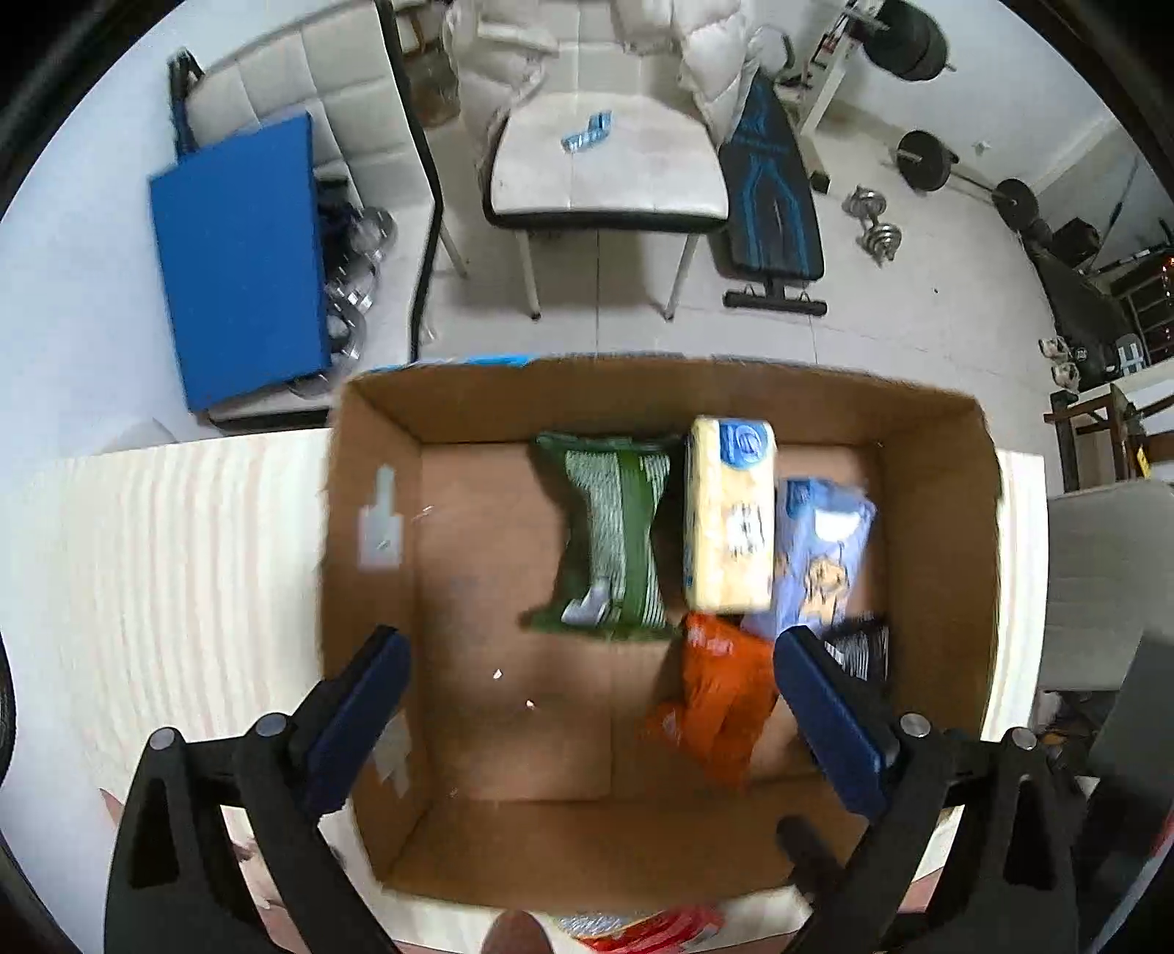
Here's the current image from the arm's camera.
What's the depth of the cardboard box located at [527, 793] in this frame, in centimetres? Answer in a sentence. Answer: The camera is separated from the cardboard box located at [527, 793] by 23.2 cm.
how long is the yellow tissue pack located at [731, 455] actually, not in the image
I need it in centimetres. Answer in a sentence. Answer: The object referred to as the yellow tissue pack located at [731, 455] is roughly 9.1 cm long.
